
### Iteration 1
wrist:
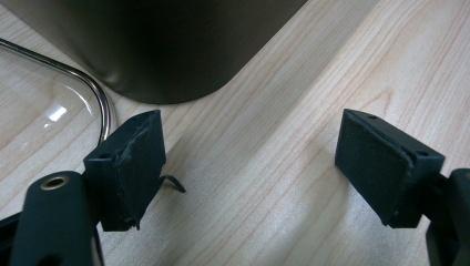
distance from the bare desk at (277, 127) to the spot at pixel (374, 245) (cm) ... 5.9
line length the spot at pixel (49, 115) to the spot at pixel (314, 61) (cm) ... 13.0
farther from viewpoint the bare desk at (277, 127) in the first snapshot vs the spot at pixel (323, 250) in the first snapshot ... bare desk at (277, 127) in the first snapshot

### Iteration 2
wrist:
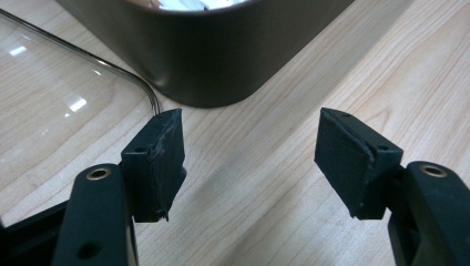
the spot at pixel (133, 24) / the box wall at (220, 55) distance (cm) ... 3.8
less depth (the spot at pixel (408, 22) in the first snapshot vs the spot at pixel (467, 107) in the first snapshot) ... spot at pixel (467, 107) in the first snapshot

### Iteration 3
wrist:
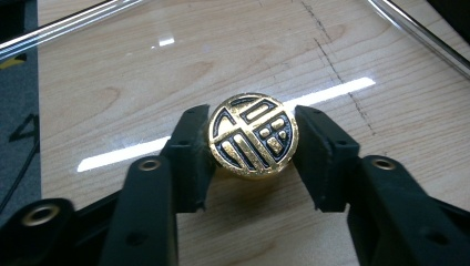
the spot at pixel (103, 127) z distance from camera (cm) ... 11.8
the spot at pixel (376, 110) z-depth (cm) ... 12.1

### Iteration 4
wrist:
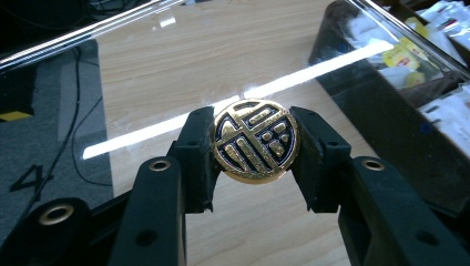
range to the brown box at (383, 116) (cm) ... 21.1
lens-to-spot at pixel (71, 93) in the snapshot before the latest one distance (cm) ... 12.5
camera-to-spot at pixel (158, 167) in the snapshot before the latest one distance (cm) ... 7.2
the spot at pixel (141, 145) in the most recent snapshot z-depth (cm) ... 22.7
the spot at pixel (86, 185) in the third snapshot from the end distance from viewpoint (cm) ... 6.4
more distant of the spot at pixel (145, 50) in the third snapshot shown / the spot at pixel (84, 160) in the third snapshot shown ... spot at pixel (145, 50) in the third snapshot shown
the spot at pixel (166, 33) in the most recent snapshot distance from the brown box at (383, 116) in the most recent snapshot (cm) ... 27.7
